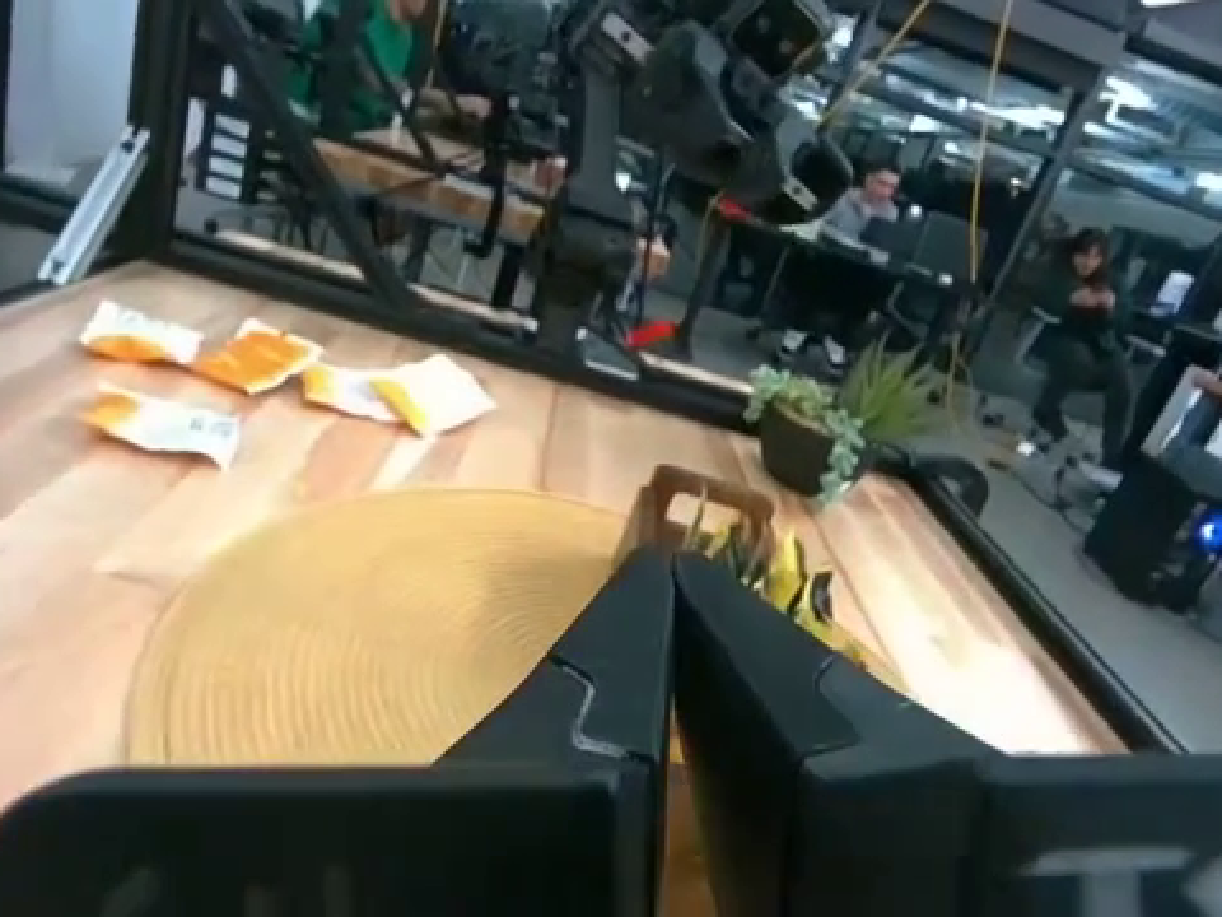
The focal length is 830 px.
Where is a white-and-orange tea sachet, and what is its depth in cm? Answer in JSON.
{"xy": [159, 424], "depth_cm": 46.0}
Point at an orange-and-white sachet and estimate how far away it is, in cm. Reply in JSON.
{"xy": [266, 355], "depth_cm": 57.0}
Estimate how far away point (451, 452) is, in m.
0.544
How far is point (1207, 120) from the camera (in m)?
3.767
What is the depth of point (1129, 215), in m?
3.856
